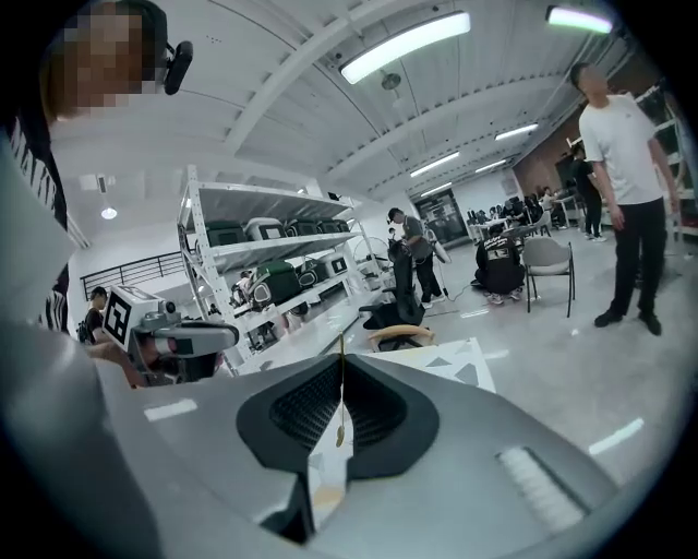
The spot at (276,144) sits 172.2 cm from the camera.
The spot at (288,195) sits 126.9 cm from the camera.
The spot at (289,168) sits 209.2 cm from the camera.
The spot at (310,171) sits 246.1 cm from the camera.
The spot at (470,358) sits 35.5 cm from the camera.
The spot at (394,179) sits 429.5 cm from the camera.
